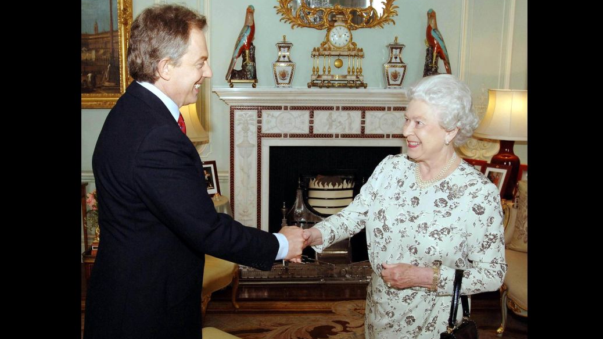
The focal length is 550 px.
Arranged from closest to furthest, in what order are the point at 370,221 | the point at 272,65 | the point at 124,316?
the point at 124,316, the point at 370,221, the point at 272,65

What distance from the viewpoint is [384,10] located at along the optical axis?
514cm

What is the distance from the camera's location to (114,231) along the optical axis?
5.71 ft

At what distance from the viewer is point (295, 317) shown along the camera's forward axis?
4084mm

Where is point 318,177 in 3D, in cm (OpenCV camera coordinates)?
(15, 7, 504)

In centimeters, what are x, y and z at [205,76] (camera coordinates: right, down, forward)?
(-34, -33, 194)

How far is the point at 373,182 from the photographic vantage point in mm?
2225

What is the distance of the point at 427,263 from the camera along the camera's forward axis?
2.02 meters

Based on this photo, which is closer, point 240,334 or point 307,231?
point 307,231

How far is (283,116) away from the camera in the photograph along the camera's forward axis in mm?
5012

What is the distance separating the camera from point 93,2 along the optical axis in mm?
4976

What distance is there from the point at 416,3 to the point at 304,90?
1395 mm

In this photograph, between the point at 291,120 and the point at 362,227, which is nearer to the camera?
the point at 362,227

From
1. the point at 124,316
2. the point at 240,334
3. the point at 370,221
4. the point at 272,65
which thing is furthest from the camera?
the point at 272,65

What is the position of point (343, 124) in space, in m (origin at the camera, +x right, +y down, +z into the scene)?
(0.39, -0.41, 5.07)

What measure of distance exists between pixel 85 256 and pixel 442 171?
271cm

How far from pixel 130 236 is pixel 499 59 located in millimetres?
4449

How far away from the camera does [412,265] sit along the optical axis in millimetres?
1991

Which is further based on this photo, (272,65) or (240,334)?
(272,65)

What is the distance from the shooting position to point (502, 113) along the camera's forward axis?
14.3 feet

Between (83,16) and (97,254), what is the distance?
3793 millimetres

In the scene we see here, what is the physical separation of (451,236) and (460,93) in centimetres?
53

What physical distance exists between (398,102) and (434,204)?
10.2 ft
